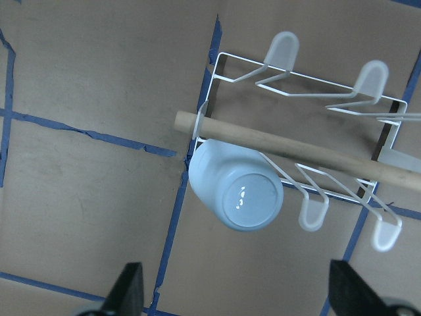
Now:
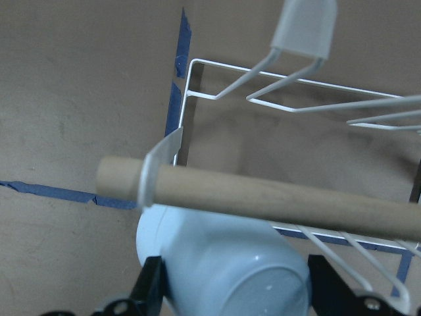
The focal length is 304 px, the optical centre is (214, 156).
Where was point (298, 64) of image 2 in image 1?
[295, 62]
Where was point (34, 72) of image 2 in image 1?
[109, 55]
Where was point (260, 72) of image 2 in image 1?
[267, 65]
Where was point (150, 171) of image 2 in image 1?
[200, 120]
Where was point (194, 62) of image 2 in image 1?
[221, 54]
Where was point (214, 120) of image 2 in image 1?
[231, 97]
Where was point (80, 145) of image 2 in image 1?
[137, 108]
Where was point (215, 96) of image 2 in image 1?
[233, 80]
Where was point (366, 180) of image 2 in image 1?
[338, 149]
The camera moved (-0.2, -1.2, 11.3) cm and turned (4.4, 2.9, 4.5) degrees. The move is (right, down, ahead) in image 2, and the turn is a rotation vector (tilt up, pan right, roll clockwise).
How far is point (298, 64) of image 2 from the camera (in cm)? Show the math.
Match in image 1: (295, 62)
Lens distortion: small
Corrected for the turn = (295, 62) rotated by (-4.4, -2.9, -4.5) degrees = (271, 83)
Disparity in x = 271 − 298 = -27 px
Pixels from centre = 271 − 214 = 57 px
Depth = (focal length × move right − pixels from centre × move ahead) ÷ disparity = (304 × (-0.2) − 57 × 11.3) ÷ (-27) = (-60.8 − 644.1) ÷ (-27) = -704.9 ÷ (-27) = 26.1 cm
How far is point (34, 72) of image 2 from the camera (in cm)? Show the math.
Match in image 1: (109, 55)
Lens distortion: small
Corrected for the turn = (109, 55) rotated by (-4.4, -2.9, -4.5) degrees = (87, 88)
Disparity in x = 87 − 34 = 53 px
Pixels from centre = 87 − 214 = -127 px
Depth = (focal length × move right − pixels from centre × move ahead) ÷ disparity = (304 × (-0.2) − (-127) × 11.3) ÷ 53 = (-60.8 − (-1435.1)) ÷ 53 = 1374.3 ÷ 53 = 25.9 cm
